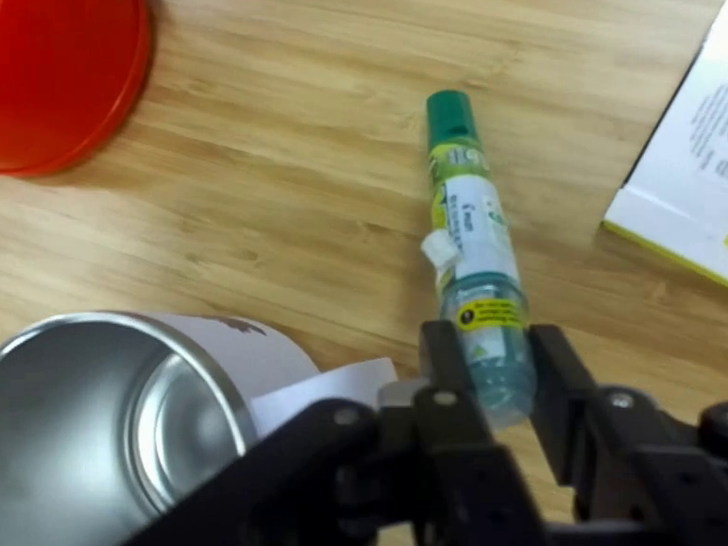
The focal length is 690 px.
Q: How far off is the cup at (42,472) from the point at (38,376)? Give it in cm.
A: Just about 3.7 cm.
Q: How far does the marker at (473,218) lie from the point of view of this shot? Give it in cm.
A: 19.0 cm or so.
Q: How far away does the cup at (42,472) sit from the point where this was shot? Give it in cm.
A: Somewhere near 22.4 cm.
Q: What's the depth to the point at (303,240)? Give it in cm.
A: 26.6 cm from the camera.
